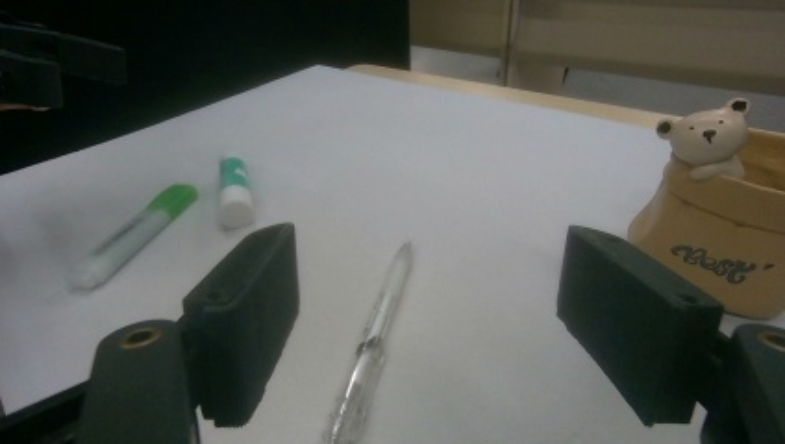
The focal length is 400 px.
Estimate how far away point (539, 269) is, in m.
0.25
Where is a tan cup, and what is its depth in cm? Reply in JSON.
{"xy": [708, 226], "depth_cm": 19.5}
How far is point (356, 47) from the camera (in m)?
1.14
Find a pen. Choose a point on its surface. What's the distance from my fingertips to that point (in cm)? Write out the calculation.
Where the fingertips would meet: at (423, 245), depth ≈ 11.2 cm
Pen: at (102, 263), depth ≈ 27.8 cm
Ahead = object depth - fingertip depth = 27.8 - 11.2 = 16.6 cm
Right of the fingertips ≈ -21.0 cm
Down from the fingertips ≈ 2.2 cm
Total distance = √(ahead² + right² + down²) = √(16.6² + (-21.0)² + 2.2²) = 26.9 cm
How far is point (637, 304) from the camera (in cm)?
7.3
